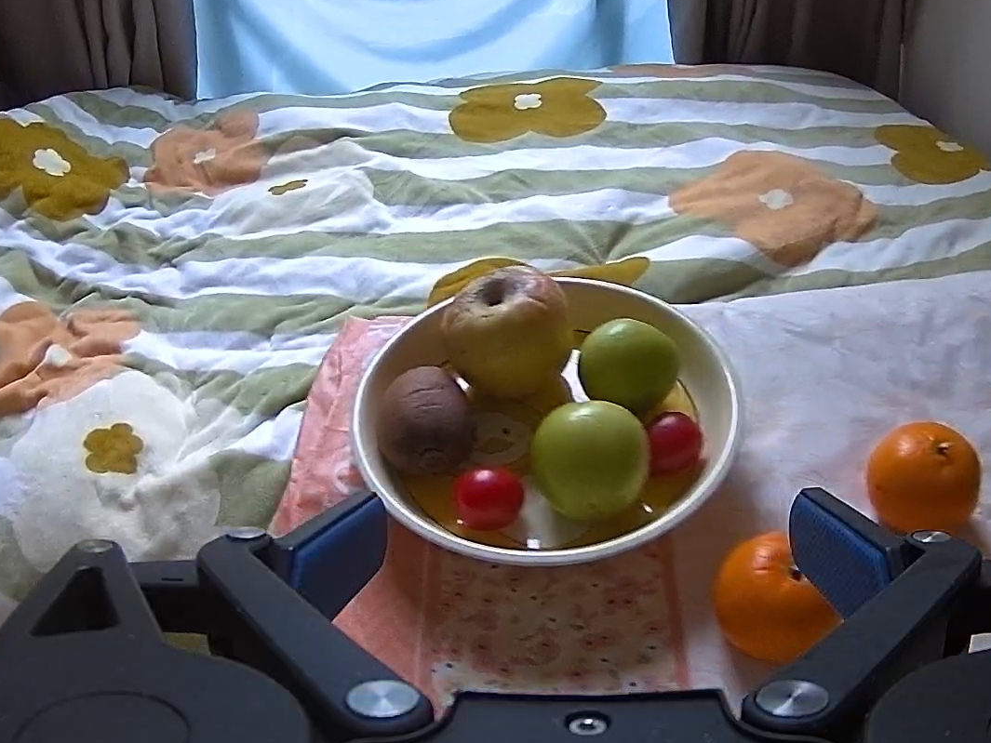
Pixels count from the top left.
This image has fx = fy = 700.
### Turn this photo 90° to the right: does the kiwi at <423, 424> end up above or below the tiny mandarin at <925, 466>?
above

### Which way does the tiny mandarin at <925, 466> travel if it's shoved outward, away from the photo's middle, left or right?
right

